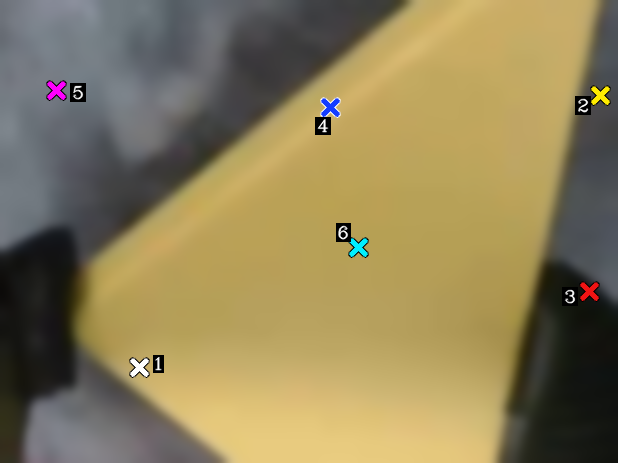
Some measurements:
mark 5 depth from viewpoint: 11.4 centimeters
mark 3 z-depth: 11.8 centimeters
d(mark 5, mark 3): 6.2 centimeters
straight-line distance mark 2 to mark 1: 6.0 centimeters
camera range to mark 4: 10.0 centimeters
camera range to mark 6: 10.8 centimeters
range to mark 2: 12.0 centimeters
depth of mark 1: 11.6 centimeters
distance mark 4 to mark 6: 1.6 centimeters
